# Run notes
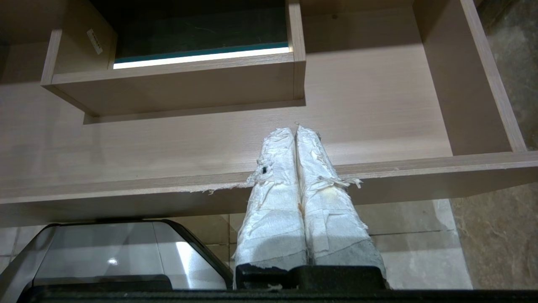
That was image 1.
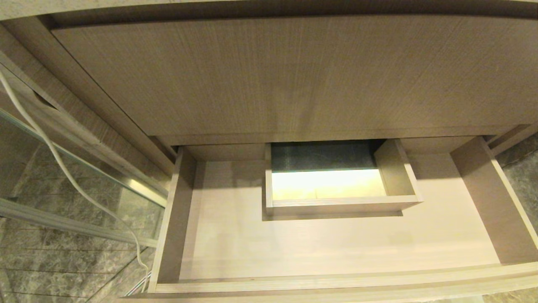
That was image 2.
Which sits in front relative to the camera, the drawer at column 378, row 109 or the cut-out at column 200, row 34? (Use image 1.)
the drawer
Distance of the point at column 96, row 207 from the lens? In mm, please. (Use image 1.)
approx. 340 millimeters
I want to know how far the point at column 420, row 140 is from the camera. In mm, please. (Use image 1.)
approx. 477 millimeters
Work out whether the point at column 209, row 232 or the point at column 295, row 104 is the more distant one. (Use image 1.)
the point at column 209, row 232
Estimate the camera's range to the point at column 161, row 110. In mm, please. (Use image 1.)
approx. 523 millimeters
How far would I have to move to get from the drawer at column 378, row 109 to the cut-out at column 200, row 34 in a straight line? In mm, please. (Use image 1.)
approx. 436 millimeters
